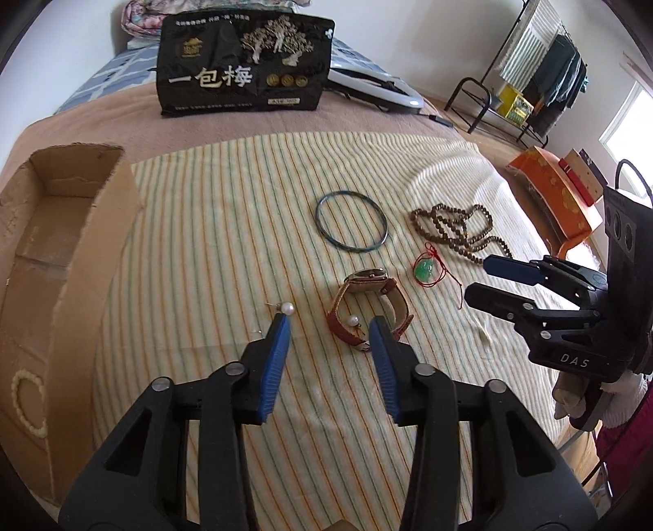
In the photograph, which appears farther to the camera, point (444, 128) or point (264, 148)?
point (444, 128)

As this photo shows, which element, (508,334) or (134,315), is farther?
(508,334)

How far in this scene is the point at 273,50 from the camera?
0.787 ft

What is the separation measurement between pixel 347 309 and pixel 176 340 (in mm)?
123

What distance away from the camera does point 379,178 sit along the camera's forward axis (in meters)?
0.271

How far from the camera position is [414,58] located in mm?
1336

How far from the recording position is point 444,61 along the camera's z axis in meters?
1.364

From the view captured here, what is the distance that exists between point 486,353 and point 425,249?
12.3 cm

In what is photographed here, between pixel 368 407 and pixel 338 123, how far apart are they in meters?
0.345

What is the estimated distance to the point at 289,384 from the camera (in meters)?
0.144

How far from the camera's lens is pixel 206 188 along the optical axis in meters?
0.203

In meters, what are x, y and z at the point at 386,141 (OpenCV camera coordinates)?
(0.084, -0.164, 0.325)

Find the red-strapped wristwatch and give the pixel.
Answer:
[369,311]

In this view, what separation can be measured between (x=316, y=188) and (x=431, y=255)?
0.425 feet

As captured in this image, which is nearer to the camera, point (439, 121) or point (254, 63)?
point (254, 63)

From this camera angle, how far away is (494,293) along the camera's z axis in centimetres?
14.0

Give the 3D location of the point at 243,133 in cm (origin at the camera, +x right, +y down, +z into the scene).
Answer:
(-9.9, -14.7, 26.2)

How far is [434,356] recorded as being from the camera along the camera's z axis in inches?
7.05
